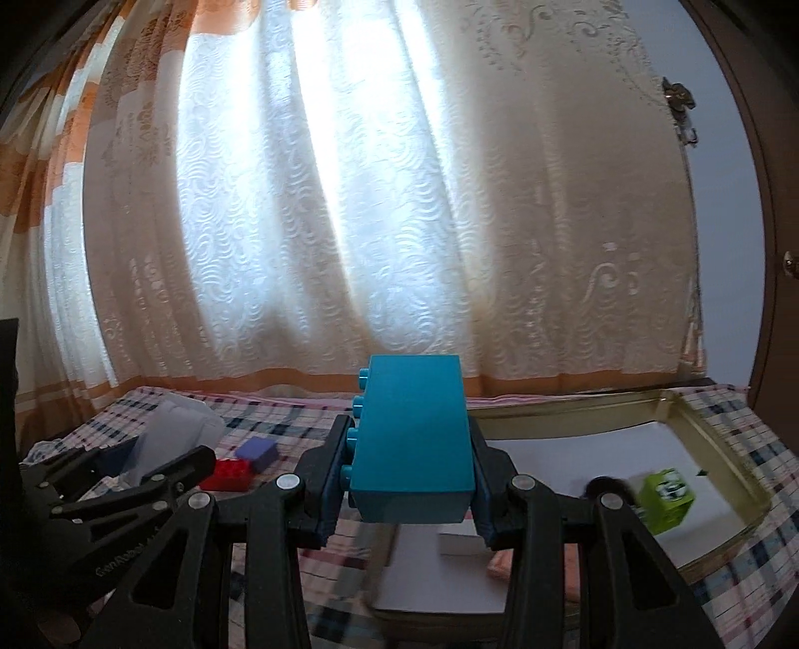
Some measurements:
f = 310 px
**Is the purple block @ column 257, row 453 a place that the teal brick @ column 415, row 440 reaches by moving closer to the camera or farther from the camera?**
farther

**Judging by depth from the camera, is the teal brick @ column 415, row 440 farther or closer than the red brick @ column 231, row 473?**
closer

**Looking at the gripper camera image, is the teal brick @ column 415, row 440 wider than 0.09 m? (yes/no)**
no

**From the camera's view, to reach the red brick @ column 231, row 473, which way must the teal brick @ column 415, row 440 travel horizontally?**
left

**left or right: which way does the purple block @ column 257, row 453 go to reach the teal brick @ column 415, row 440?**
right

